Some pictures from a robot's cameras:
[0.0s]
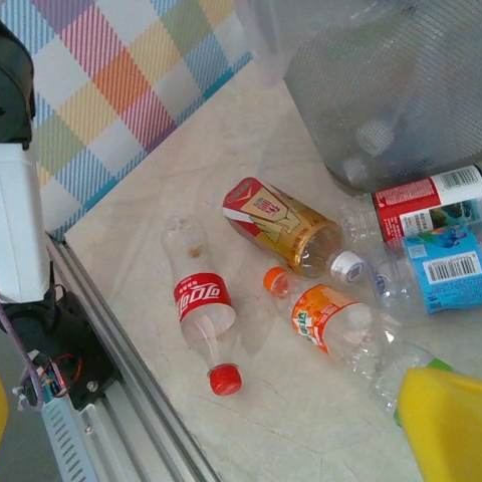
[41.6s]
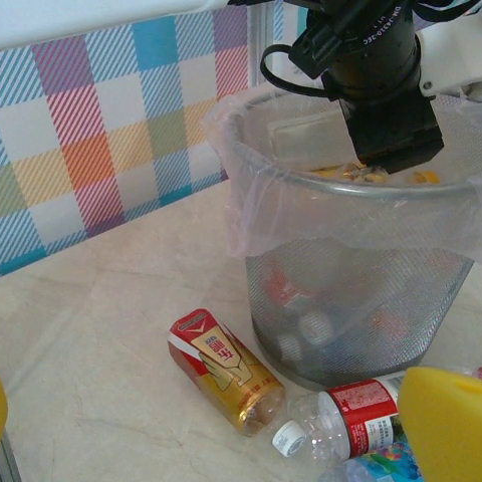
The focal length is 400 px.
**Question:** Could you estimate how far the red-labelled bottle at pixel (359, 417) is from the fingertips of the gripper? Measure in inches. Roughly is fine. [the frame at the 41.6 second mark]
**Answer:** roughly 13 inches

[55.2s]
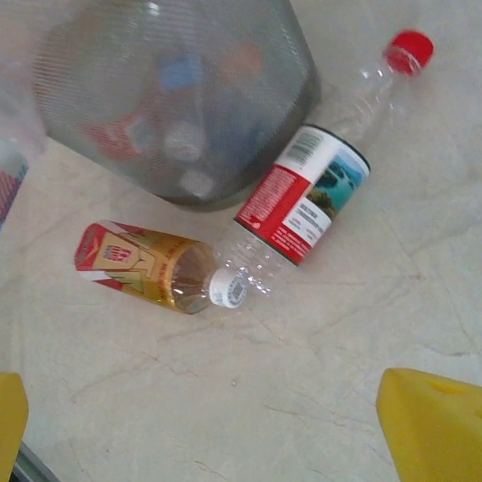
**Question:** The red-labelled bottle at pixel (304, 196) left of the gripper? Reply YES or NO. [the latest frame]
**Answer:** NO

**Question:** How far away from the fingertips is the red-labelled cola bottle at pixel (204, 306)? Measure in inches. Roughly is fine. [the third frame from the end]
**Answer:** roughly 13 inches

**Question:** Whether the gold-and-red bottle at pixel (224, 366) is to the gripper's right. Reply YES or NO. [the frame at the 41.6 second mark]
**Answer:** YES

